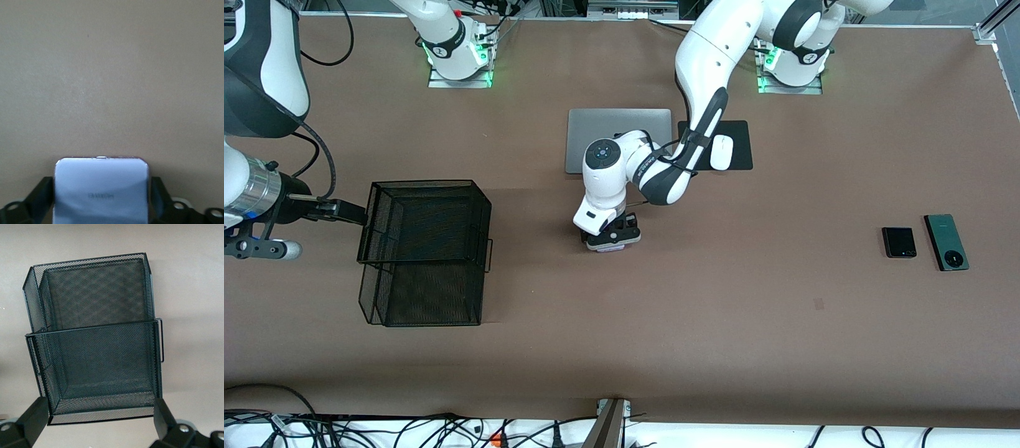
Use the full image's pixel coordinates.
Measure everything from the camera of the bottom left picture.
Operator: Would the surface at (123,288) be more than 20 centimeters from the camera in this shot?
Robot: yes
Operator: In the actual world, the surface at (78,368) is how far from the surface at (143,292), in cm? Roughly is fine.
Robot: roughly 27 centimeters
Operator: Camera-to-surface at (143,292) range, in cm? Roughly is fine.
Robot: roughly 46 centimeters
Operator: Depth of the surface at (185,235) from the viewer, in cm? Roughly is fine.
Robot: roughly 43 centimeters
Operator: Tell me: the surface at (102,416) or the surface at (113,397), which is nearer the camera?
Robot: the surface at (102,416)
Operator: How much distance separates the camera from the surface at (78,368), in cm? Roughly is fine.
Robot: roughly 50 centimeters
